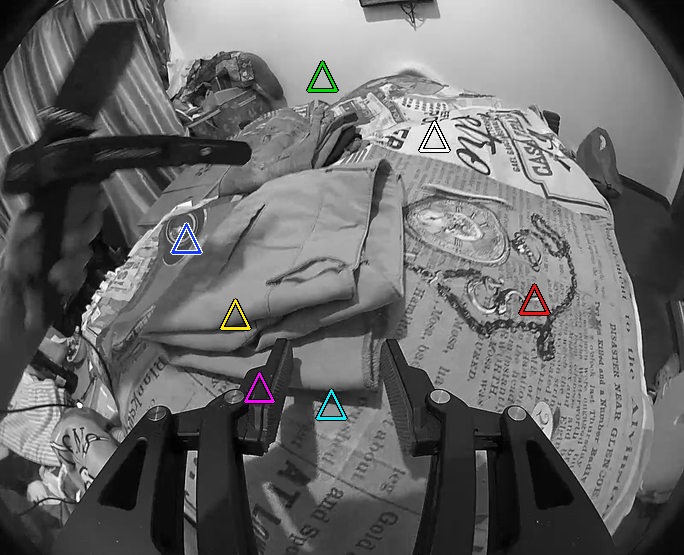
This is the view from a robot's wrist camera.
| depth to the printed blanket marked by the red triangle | 18.8 cm |
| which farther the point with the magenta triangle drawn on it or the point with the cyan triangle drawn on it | The point with the cyan triangle drawn on it |
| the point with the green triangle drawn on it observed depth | 132.6 cm |
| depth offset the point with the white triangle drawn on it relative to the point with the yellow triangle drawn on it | 23.1 cm |
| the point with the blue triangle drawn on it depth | 38.9 cm |
